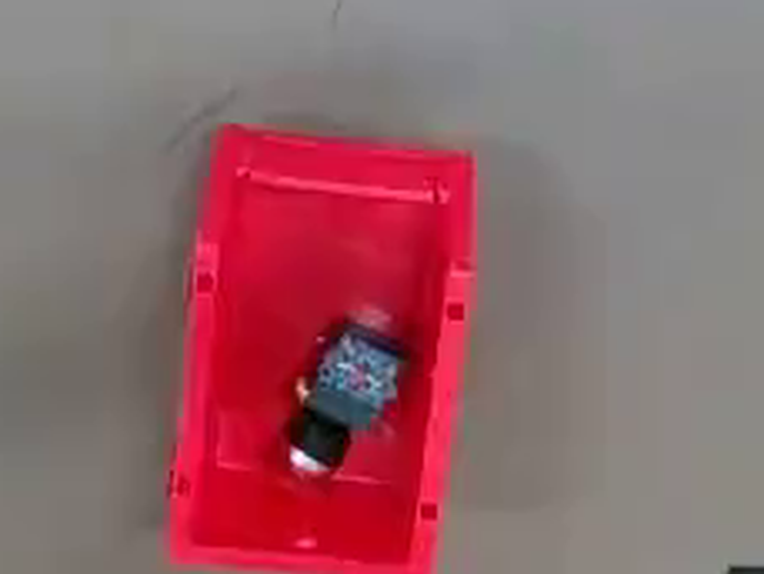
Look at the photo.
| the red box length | 7.0 inches. |
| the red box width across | 4.3 inches. |
